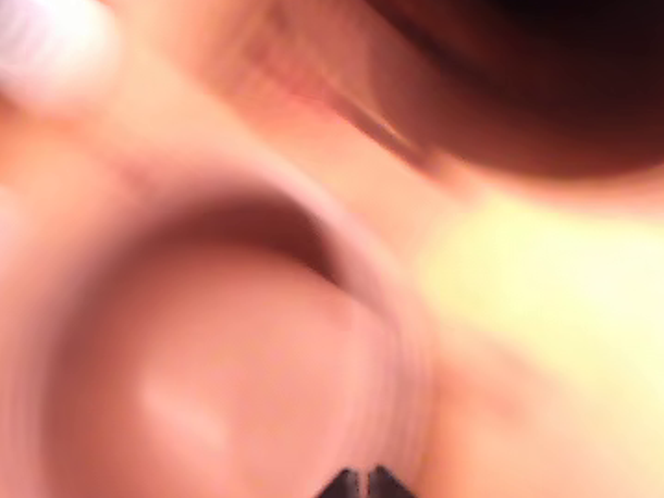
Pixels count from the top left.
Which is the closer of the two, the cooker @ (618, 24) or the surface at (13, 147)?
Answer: The cooker @ (618, 24)
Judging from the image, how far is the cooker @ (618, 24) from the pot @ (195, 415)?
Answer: ~0.263 m
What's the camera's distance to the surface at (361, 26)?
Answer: ~0.431 m
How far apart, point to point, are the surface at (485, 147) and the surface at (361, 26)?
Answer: ~0.095 m
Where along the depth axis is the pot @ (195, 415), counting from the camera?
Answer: ~0.396 m
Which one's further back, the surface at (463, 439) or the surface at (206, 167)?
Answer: The surface at (206, 167)
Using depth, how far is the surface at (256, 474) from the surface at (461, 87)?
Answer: ~0.206 m
